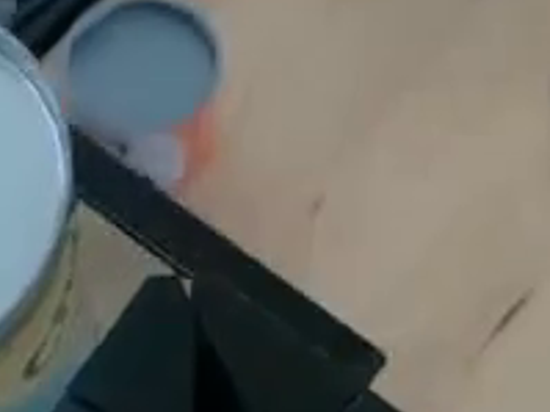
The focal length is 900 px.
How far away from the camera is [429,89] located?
43.0 centimetres

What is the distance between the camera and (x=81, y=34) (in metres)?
0.356

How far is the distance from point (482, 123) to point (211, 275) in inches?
10.37

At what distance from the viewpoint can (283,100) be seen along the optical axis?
0.419 meters

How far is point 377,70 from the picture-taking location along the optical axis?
431mm

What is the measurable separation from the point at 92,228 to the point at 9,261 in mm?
106

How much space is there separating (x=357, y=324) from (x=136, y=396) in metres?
0.309

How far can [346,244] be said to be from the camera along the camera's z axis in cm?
39.3

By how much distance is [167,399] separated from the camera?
2.92 inches

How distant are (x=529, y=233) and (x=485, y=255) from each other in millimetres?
22

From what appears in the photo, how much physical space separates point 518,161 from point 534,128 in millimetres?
19

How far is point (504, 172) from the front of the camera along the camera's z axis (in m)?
0.416

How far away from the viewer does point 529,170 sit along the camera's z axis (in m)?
0.418

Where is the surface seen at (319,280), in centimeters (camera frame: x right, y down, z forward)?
(1.6, 3.1, 38.4)

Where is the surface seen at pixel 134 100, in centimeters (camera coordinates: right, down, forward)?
(-5.7, -4.2, 34.9)

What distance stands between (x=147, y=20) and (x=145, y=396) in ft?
1.008

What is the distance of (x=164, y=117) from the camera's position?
0.347 m

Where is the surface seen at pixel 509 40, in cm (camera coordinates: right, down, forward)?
(10.7, -7.9, 44.7)
